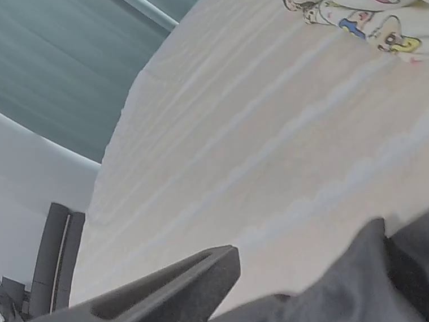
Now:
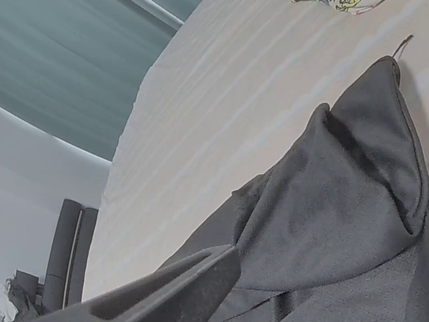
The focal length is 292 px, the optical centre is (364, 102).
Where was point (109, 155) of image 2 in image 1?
[98, 157]
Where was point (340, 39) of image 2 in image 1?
[388, 100]
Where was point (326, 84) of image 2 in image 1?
[369, 172]
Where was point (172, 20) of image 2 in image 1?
[165, 20]
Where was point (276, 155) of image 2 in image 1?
[296, 268]
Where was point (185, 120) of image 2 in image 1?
[171, 157]
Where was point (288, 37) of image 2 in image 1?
[303, 76]
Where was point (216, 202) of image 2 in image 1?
hidden
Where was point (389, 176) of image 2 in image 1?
out of view
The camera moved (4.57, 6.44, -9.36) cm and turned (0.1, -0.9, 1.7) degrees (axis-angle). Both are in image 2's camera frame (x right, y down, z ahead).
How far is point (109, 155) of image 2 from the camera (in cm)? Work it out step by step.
In image 1: (98, 157)
Lens distortion: too large to triangulate
Estimated depth ≈ 200.1 cm
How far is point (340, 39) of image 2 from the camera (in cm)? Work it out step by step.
In image 1: (388, 100)
Lens distortion: small
With the camera's turn undone = (388, 100) rotated by (-0.1, 0.9, -1.7) degrees = (393, 100)
Shift in y = 100 - 39 = 61 px
Pixels from centre = 100 - 102 = -2 px
Depth = (focal length × move down - pixels from centre × move ahead) / shift = (292 × 6.44 - (-2) × (-9.36)) / 61 = (1880.48 - 18.72) / 61 = 1861.76 / 61 = 30.5 cm
